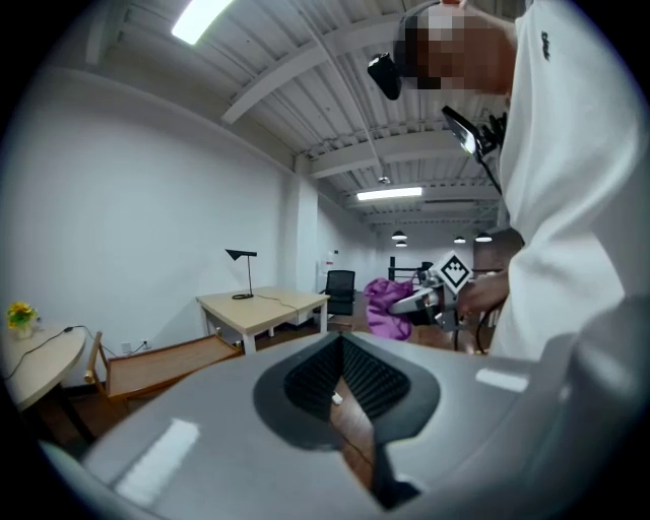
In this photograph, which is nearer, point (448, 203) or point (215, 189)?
point (215, 189)

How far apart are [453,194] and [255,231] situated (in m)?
4.305

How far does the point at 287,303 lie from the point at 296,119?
2.203 metres

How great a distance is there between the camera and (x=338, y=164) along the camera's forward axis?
2.124 metres

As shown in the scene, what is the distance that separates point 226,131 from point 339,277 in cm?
251.0

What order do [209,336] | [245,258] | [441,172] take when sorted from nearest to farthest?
[209,336] < [245,258] < [441,172]

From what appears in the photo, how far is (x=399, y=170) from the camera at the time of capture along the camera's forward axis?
2572 millimetres

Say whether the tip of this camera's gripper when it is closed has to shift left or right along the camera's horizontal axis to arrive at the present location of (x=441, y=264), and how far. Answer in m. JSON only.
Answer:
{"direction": "right", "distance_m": 0.215}

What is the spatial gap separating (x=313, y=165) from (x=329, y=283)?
2046mm

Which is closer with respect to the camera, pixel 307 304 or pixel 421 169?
pixel 307 304

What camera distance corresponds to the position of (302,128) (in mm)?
1716

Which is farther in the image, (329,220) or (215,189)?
(329,220)

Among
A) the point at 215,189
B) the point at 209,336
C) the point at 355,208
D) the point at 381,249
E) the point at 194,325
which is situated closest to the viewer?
the point at 209,336

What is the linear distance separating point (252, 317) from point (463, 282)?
1.066 m

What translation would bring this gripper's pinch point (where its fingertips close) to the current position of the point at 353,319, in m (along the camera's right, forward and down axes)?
(0.486, 2.582, 1.051)

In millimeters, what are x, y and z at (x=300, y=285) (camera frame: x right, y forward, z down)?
(-408, 2278, 400)

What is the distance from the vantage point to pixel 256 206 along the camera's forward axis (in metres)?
1.832

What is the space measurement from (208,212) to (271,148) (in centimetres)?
126.2

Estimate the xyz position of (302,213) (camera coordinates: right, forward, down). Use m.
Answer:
(-0.385, 2.295, -0.708)

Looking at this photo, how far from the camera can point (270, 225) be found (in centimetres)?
205.6

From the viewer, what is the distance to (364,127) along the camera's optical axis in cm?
127.2

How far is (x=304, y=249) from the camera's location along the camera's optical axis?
2.360 meters

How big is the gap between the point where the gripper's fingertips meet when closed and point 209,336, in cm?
100.5

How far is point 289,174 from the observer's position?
2.264m

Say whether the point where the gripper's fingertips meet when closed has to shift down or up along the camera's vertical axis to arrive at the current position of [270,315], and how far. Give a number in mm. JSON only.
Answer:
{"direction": "down", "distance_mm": 327}

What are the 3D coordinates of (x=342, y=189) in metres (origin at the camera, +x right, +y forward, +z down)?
(0.394, 3.647, -1.767)

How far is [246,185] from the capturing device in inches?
65.72
